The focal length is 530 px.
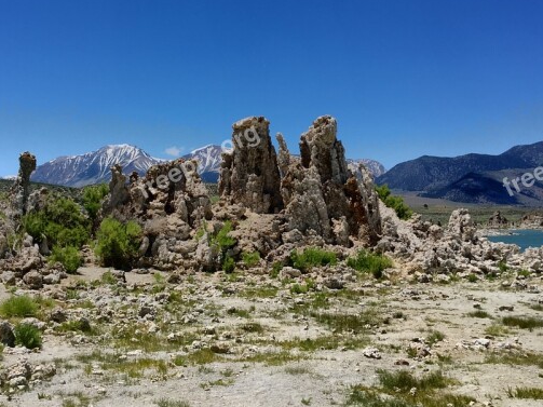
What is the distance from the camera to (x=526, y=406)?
979cm

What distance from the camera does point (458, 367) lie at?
12561 mm

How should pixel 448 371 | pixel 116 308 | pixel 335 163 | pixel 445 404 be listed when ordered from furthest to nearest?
pixel 335 163, pixel 116 308, pixel 448 371, pixel 445 404

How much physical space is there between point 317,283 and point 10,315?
13.8 meters

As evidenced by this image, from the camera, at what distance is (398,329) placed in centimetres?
1675

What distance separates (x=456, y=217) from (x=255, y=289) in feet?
64.3

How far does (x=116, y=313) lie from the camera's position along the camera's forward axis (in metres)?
17.7

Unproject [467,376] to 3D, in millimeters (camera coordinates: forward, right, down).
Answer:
(11843, 4167, 3700)

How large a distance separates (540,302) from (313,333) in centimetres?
1078

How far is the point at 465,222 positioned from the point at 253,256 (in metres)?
16.3

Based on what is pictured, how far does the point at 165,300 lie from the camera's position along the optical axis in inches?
793

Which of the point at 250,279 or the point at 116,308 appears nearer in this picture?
the point at 116,308

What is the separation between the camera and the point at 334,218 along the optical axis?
3320 cm

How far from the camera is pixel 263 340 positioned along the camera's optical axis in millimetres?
15055

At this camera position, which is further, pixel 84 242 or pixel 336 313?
pixel 84 242

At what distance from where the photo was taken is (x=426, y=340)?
1517cm

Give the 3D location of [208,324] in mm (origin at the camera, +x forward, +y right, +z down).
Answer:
(16733, -2003, 3838)

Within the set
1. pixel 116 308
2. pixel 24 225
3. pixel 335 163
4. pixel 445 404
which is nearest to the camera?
pixel 445 404

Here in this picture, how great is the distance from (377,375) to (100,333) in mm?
8059

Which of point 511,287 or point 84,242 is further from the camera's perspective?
point 84,242

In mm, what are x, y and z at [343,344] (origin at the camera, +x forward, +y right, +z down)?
(14758, 1938, 3862)

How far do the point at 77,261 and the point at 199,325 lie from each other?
39.8 feet

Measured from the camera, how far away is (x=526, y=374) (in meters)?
12.2
